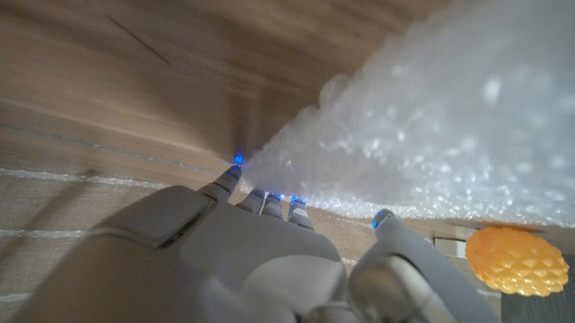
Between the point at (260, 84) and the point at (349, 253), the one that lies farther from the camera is the point at (349, 253).
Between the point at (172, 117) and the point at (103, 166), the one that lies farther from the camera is the point at (103, 166).
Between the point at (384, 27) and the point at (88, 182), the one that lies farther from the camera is the point at (88, 182).
